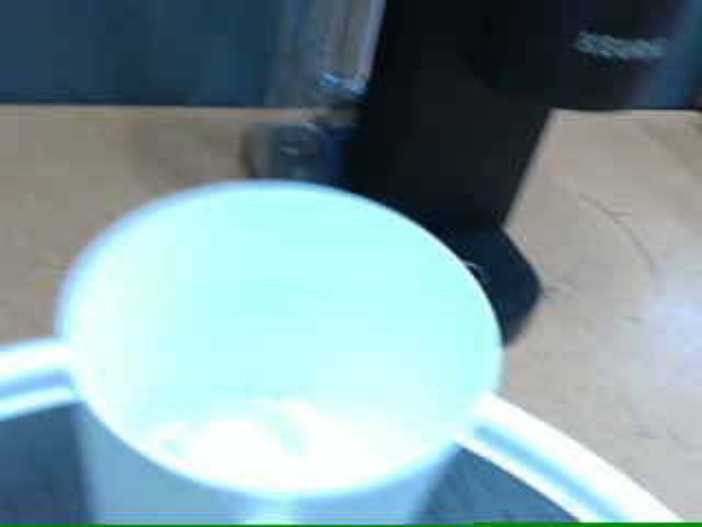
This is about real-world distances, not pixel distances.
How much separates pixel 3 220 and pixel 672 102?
2.841 ft

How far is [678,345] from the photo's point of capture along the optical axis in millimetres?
542

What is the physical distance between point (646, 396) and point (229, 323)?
415mm

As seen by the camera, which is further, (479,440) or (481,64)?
(481,64)

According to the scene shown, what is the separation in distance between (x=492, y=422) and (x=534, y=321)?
1.147ft

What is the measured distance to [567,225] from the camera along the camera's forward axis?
0.66 meters

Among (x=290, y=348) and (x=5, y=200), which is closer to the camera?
(x=290, y=348)

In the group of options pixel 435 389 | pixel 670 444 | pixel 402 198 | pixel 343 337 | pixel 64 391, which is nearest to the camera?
pixel 435 389

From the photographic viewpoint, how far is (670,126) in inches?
35.78

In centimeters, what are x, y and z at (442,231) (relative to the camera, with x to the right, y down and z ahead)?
(6.6, -2.6, 55.2)

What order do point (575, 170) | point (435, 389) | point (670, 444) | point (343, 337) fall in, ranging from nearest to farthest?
point (435, 389), point (343, 337), point (670, 444), point (575, 170)

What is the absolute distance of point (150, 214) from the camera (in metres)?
0.55

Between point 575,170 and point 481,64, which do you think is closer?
point 481,64

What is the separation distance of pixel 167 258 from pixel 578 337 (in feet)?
1.47

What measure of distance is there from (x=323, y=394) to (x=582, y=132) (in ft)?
2.46

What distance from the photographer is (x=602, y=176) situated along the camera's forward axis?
0.76 meters

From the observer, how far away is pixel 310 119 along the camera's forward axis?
52.9cm

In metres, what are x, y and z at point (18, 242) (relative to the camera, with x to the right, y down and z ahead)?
(-0.251, -0.015, 0.496)

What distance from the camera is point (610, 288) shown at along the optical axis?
0.59 metres

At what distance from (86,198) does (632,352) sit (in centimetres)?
45.3

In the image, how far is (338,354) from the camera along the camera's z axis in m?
0.16

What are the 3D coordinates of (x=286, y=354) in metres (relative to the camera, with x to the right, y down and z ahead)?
(-0.019, 0.023, 0.169)

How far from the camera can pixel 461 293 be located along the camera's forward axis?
0.429ft
